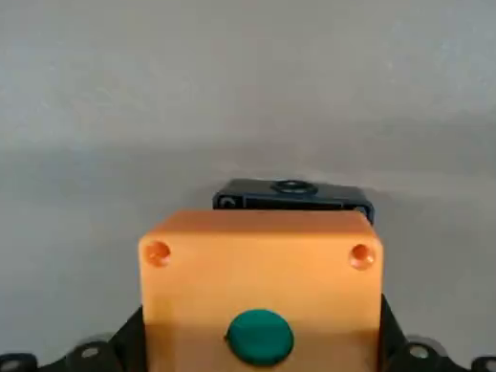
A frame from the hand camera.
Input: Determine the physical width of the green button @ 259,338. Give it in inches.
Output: Around 0.8 inches across.
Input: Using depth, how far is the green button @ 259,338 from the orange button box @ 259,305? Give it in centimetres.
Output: About 1.1 centimetres.
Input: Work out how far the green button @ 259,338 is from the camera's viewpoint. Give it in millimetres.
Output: Around 117 millimetres.
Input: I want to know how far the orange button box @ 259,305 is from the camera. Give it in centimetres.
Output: 11.5 centimetres from the camera.
